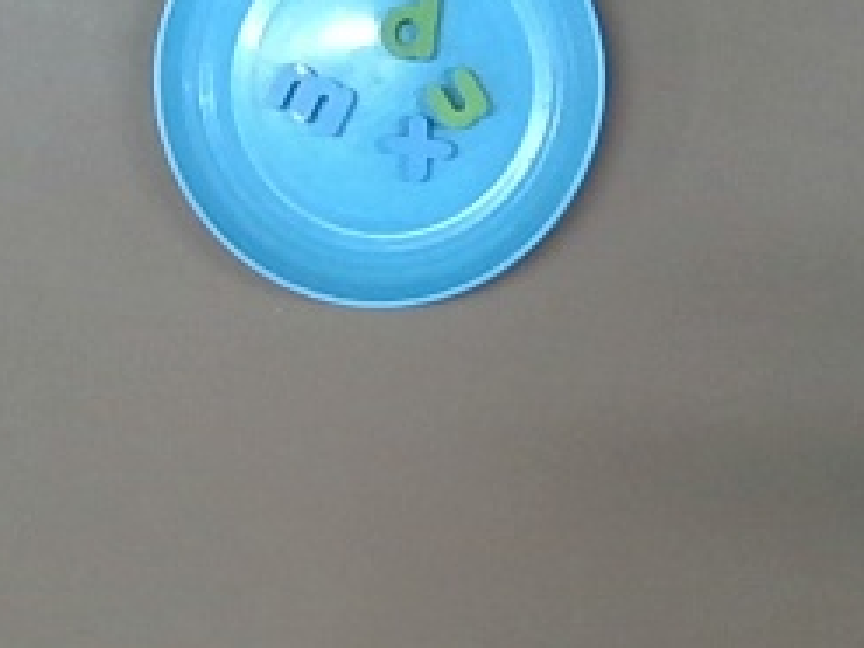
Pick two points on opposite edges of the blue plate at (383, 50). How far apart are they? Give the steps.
Real span ≈ 19.8 cm
Opposite edges: (155, 80), (603, 80)
Apparent span = 603 - 155 = 448 px
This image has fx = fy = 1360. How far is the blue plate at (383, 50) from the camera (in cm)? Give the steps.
Depth = focal length * real span / apparent span = 1360 * 19.8 / 448 = 60.1 cm
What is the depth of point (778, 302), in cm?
62.2
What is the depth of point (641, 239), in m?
0.621
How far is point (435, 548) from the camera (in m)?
0.646
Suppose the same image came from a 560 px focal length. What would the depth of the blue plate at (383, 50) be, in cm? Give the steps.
Depth = focal length * real span / apparent span = 560 * 19.8 / 448 = 24.8 cm
